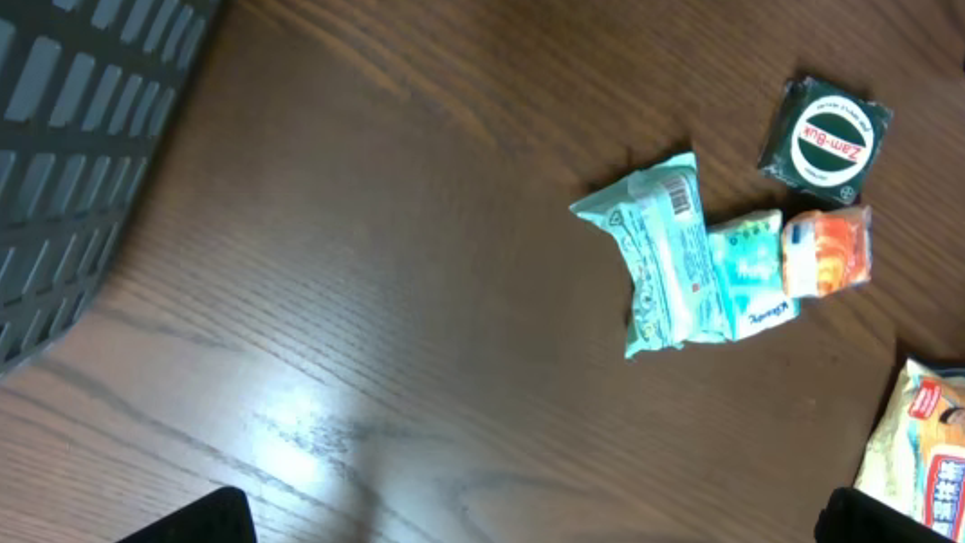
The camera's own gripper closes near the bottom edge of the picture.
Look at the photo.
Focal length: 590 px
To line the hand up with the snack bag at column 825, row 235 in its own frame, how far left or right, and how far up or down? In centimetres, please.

The sideways and vertical offset from the gripper's axis to the snack bag at column 825, row 235 is 18.0 cm to the right and 4.0 cm down.

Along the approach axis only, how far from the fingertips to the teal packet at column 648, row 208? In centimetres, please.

Roughly 26.8 cm.

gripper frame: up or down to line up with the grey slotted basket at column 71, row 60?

For pointing at the grey slotted basket at column 71, row 60, the required vertical shift in the gripper's own frame is up.

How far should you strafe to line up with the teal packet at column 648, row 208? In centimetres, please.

7.0 cm to the right, approximately.

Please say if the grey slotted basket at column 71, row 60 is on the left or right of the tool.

Looks like left.

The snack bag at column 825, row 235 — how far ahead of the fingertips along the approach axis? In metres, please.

Roughly 0.272 m.

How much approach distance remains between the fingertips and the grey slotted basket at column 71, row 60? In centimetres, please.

Roughly 14.7 cm.

